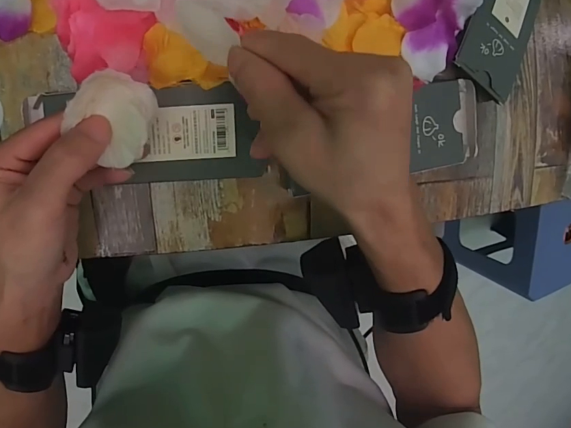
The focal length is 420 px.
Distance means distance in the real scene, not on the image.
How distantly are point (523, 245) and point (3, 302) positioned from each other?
0.926 metres

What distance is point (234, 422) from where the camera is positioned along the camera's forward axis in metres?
0.218

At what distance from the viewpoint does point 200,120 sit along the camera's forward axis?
0.869 feet

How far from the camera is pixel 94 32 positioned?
0.216m

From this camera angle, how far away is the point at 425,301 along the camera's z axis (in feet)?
0.778

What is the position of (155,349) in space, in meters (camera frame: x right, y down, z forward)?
(-0.092, 0.102, 0.289)

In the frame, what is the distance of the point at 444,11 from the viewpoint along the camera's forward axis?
27.1cm

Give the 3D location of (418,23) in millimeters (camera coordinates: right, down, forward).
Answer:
(103, -133, 273)

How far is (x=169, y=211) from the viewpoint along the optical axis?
0.295m

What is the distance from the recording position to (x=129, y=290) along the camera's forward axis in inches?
15.42

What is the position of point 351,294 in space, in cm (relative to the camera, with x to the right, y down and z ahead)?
(4.5, 5.3, 27.5)

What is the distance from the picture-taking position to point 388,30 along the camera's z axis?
0.270m

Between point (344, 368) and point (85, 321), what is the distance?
197mm

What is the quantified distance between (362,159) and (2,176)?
179mm

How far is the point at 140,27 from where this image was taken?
0.228m

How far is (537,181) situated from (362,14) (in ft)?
0.826

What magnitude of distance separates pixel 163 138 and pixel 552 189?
382mm

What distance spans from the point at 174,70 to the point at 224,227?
0.393 ft
